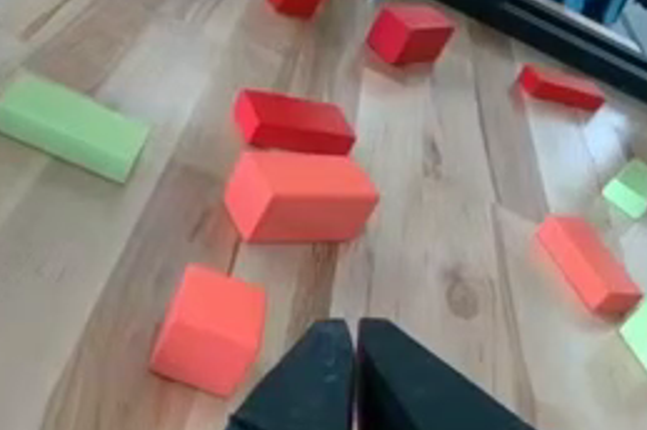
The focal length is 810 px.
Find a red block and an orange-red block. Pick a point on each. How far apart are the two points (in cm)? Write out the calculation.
Red block: at (288, 123), depth ≈ 42.1 cm
Orange-red block: at (211, 338), depth ≈ 26.7 cm
Difference in the image plane ≈ 9.2 cm
Depth difference = 42.1 - 26.7 = 15.4 cm
Distance = √(difference in the image plane² + depth difference²) = √(9.2² + 15.4²) = 17.9 cm
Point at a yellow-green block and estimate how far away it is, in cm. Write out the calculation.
Location: (48, 116)
Edges: (2, 97), (136, 154)
Span in pixels = √((136 - 2)² + (154 - 97)²) = 146 px
Physical span ≈ 6.0 cm
Distance from the camera = focal length · physical span / span in pixels = 810 · 6.0 / 146 = 33.3 cm
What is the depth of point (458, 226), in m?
0.44
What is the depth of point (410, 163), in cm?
47.4
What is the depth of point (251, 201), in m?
0.35
